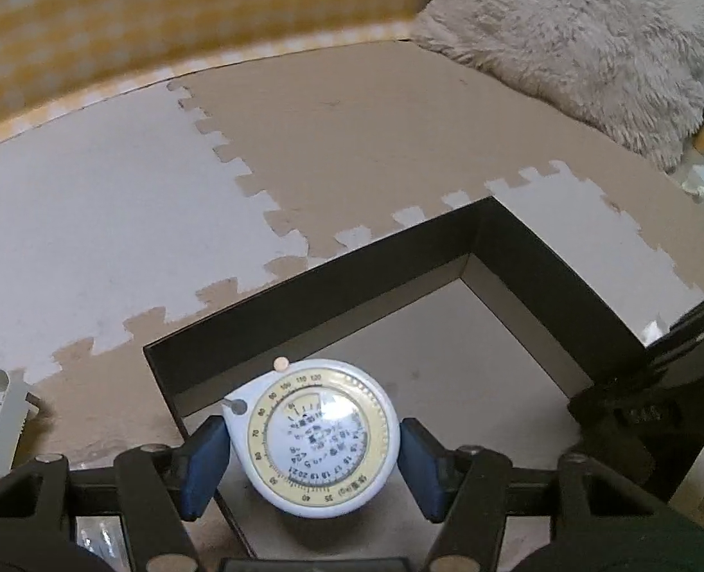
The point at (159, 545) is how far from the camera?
6.2 cm
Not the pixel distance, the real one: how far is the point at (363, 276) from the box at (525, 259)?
9.2 cm
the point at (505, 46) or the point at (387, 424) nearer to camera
The point at (387, 424)
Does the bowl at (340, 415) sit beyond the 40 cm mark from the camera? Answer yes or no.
Not visible
